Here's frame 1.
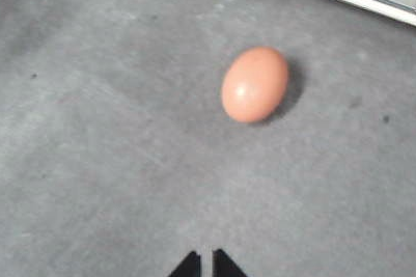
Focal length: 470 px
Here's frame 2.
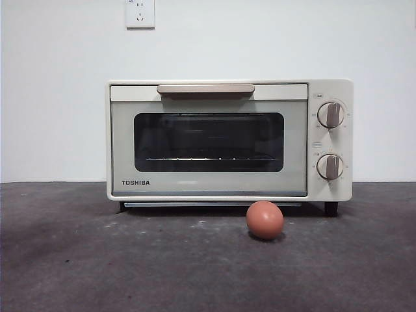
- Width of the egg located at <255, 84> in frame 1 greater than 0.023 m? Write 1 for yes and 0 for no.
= 1
